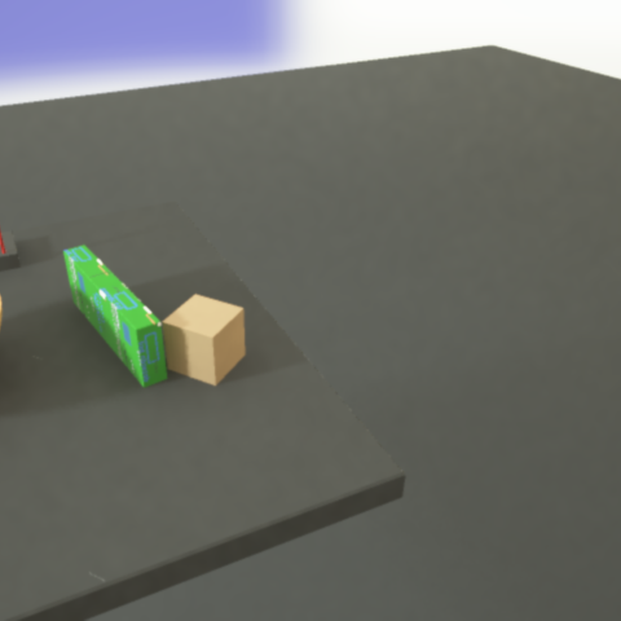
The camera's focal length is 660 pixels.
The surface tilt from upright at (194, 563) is 0°.
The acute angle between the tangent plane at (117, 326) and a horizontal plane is 90°.
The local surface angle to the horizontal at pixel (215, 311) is 0°.
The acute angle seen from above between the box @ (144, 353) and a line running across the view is 53°.
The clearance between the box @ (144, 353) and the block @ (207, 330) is 8 mm.
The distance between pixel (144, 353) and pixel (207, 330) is 61 mm.
